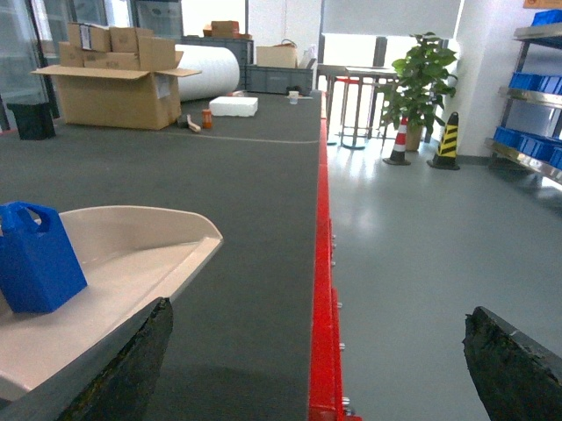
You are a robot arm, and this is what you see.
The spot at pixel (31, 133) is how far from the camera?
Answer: approx. 134.7cm
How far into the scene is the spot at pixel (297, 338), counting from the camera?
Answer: approx. 48.0cm
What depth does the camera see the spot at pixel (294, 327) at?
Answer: approx. 50.0cm
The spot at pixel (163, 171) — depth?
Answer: approx. 108.2cm
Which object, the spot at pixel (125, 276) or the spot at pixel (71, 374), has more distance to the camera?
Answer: the spot at pixel (125, 276)
